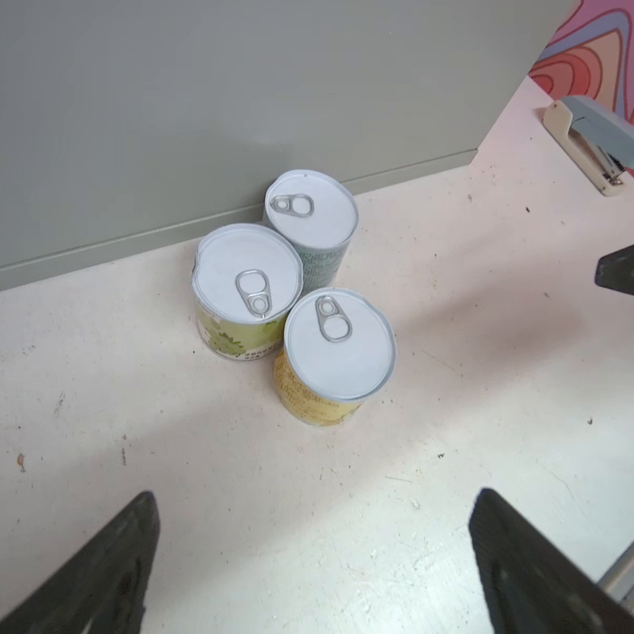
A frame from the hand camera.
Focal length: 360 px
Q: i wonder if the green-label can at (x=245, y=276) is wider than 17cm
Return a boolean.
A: False
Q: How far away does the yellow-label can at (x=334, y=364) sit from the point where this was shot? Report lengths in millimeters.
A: About 222mm.
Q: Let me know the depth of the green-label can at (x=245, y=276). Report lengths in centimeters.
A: About 23.7cm.
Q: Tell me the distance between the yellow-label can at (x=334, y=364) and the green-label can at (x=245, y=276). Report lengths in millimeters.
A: About 80mm.
